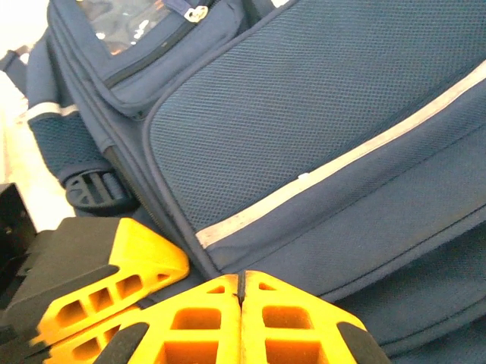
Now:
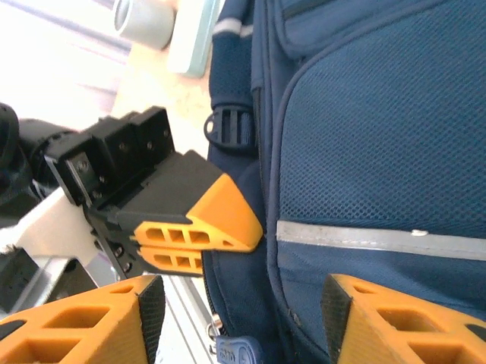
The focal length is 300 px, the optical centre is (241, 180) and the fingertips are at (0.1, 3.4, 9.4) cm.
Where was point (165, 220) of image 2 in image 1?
[84, 281]
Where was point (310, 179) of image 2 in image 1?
[204, 188]
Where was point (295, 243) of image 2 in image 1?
[223, 238]
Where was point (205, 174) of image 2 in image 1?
[101, 225]
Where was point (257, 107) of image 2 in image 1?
[117, 162]
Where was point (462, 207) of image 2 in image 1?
[313, 151]
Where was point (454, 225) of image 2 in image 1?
[317, 162]
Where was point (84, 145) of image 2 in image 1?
out of view
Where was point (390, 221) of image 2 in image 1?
[281, 182]
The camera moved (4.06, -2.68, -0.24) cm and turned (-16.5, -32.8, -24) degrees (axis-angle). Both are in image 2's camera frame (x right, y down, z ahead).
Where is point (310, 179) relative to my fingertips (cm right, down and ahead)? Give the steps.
Same point in image 1: (204, 188)
Lens distortion: small
With the camera's turn undone = (204, 188) rotated by (16.5, 32.8, 24) degrees = (404, 118)
Disparity in x = 404 - 310 = 94 px
Pixels from centre = 404 - 241 = 163 px
Depth = (focal length * move right - pixels from centre * move ahead) / disparity = (300 * 4.06 - 163 * (-0.24)) / 94 = (1218 - (-39.12)) / 94 = 1257.12 / 94 = 13.4 cm
Right of the camera = (x - centre x) * depth / focal length = (310 - 241) * 13.4 / 300 = 3.1 cm
Down from the camera = (y - centre y) * depth / focal length = (179 - 180) * 13.4 / 300 = 0.0 cm
Offset = (right, down, depth) - fingertips = (3.1, 0.0, 13.4) - (0.1, 3.4, 9.4) = (3.0, -3.4, 4.0) cm
Between the fingers? no
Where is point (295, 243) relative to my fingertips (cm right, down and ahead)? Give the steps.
Same point in image 1: (223, 238)
Lens distortion: small
With the camera's turn undone = (223, 238) rotated by (16.5, 32.8, 24) degrees = (397, 179)
Disparity in x = 397 - 295 = 102 px
Pixels from centre = 397 - 241 = 156 px
Depth = (focal length * move right - pixels from centre * move ahead) / disparity = (300 * 4.06 - 156 * (-0.24)) / 102 = (1218 - (-37.44)) / 102 = 1255.44 / 102 = 12.3 cm
Right of the camera = (x - centre x) * depth / focal length = (295 - 241) * 12.3 / 300 = 2.2 cm
Down from the camera = (y - centre y) * depth / focal length = (243 - 180) * 12.3 / 300 = 2.6 cm
Offset = (right, down, depth) - fingertips = (2.2, 2.6, 12.3) - (0.1, 3.4, 9.4) = (2.1, -0.8, 2.9) cm
Between the fingers? no
